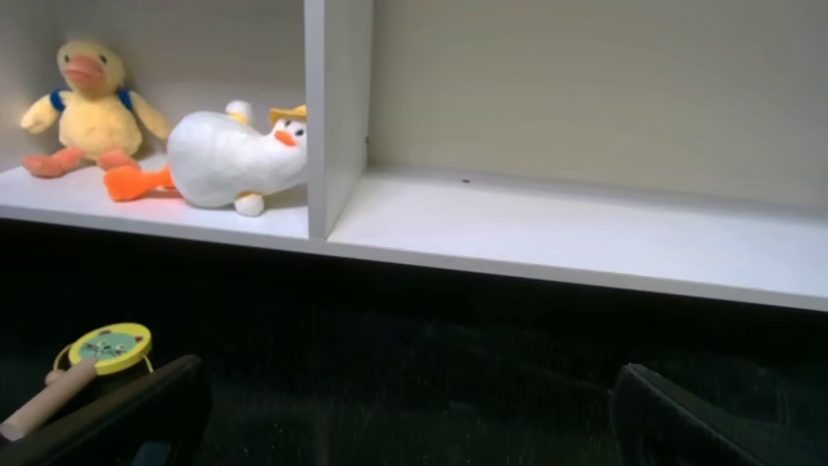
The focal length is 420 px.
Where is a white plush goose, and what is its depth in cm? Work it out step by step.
Location: (233, 158)
Edges: (202, 206), (210, 112)
Apparent span = sqrt((210 - 202)^2 + (206 - 112)^2) = 94 px
Real span ≈ 7.3 cm
Depth = focal length * real span / apparent span = 420 * 7.3 / 94 = 32.6 cm
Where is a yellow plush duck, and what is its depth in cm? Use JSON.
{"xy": [88, 105], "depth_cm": 37.8}
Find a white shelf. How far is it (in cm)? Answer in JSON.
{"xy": [556, 233], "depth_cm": 36.2}
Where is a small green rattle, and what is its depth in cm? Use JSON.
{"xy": [86, 363], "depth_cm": 28.0}
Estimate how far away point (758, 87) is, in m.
0.430
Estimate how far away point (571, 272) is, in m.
0.310
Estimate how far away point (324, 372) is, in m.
0.308
